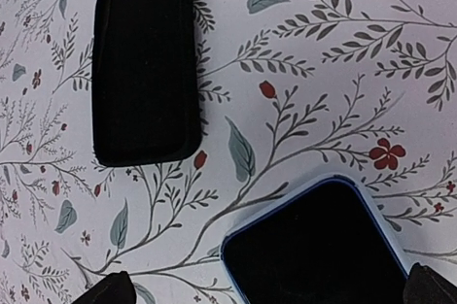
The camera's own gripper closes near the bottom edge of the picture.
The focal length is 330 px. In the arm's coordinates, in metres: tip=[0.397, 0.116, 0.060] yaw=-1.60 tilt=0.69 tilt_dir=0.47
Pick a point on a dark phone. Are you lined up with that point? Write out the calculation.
Dark phone: pixel (315, 267)
Going straight down, the gripper lands at: (303, 261)
Error right in the picture: about 0.005 m
Error up in the picture: about -0.002 m
Picture right, in the arm's axes = (cos(yaw), sin(yaw)) = (cos(-1.60), sin(-1.60)) = (-0.029, -1.000)
Picture up, in the arm's axes = (-sin(yaw), cos(yaw)) = (1.000, -0.029)
Move = error right * picture right + error up * picture up = 0.005 * (-0.029, -1.000) + (-0.002) * (1.000, -0.029) = (-0.002, -0.005) m
New position = tip + move = (0.397, 0.116) + (-0.002, -0.005) = (0.395, 0.111) m
Distance to move = sqrt((-0.002)^2 + (-0.005)^2) = 0.005 m
Lined up (within 0.02 m)? 0.005 < 0.02, so yes
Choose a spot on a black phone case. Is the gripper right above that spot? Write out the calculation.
Black phone case: pixel (144, 80)
Going straight down, the gripper lands at: (303, 261)
Error right in the picture: about -0.093 m
Error up in the picture: about 0.093 m
Picture right, in the arm's axes = (cos(yaw), sin(yaw)) = (cos(-1.60), sin(-1.60)) = (-0.029, -1.000)
Picture up, in the arm's axes = (-sin(yaw), cos(yaw)) = (1.000, -0.029)
Move = error right * picture right + error up * picture up = -0.093 * (-0.029, -1.000) + 0.093 * (1.000, -0.029) = (0.096, 0.090) m
New position = tip + move = (0.397, 0.116) + (0.096, 0.090) = (0.493, 0.206) m
Distance to move = sqrt(0.096^2 + 0.090^2) = 0.132 m
Lined up (within 0.02 m)? 0.132 >= 0.02, so no
